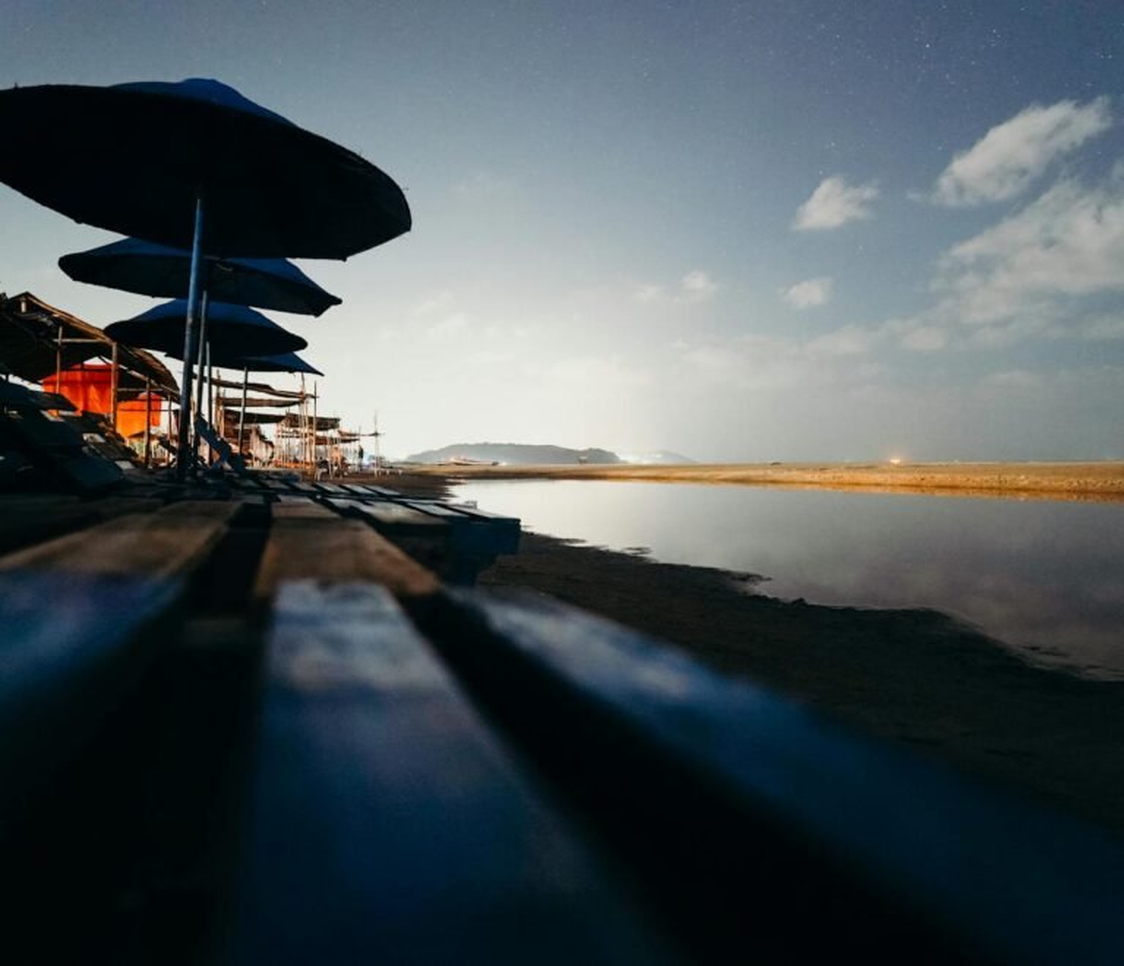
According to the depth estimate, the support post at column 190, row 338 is 4.38 meters from the camera.
